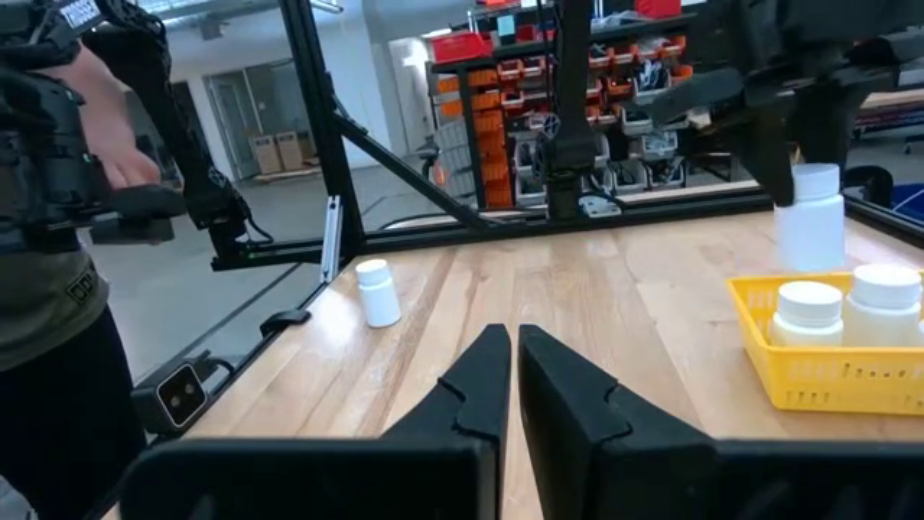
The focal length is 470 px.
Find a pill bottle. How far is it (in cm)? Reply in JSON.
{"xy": [810, 221], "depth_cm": 32.5}
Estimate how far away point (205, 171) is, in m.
0.755
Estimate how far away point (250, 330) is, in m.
2.479
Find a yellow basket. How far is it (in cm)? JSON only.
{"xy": [864, 380], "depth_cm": 29.3}
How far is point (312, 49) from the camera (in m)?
0.696
